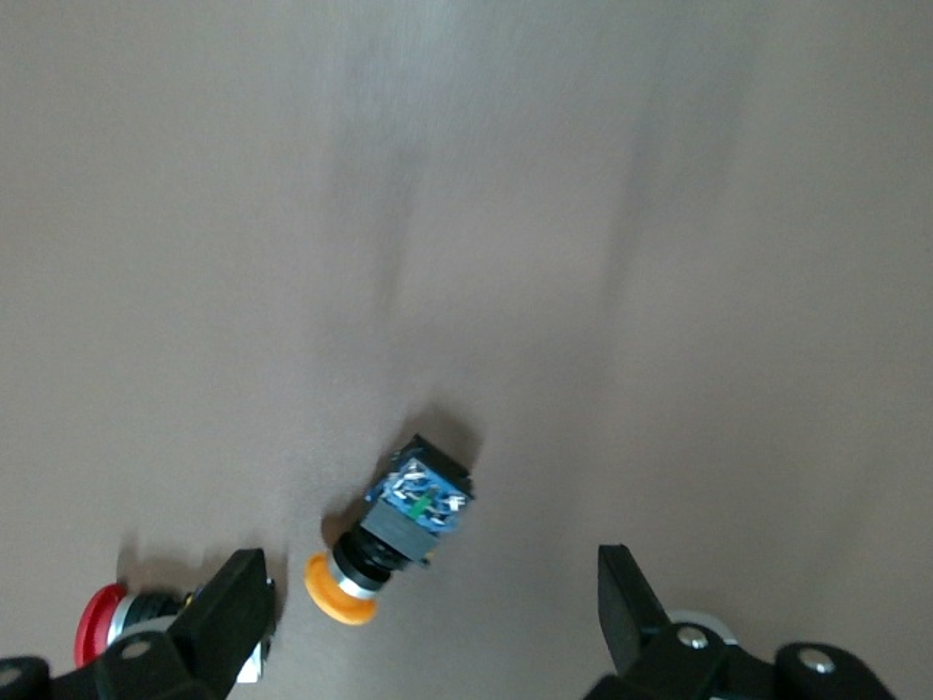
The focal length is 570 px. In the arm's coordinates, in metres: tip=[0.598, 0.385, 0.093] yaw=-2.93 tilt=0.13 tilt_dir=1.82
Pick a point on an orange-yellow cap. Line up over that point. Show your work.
Orange-yellow cap: pixel (352, 611)
Going straight down, the gripper lands at: (442, 431)
Error right in the image ≈ -0.040 m
Error up in the image ≈ -0.070 m
Image right, in the arm's axes = (cos(yaw), sin(yaw)) = (cos(-2.93), sin(-2.93)) = (-0.978, -0.210)
Image up, in the arm's axes = (-sin(yaw), cos(yaw)) = (0.210, -0.978)
Move = error right × image right + error up × image up = -0.040 × (-0.978, -0.210) + (-0.070) × (0.210, -0.978) = (0.024, 0.077) m
Goal = tip + move = (0.598, 0.385) + (0.024, 0.077) = (0.622, 0.462) m
Distance to move = √(0.024² + 0.077²) = 0.081 m
Lined up already (within 0.02 m)? 0.081 ≥ 0.02, so no
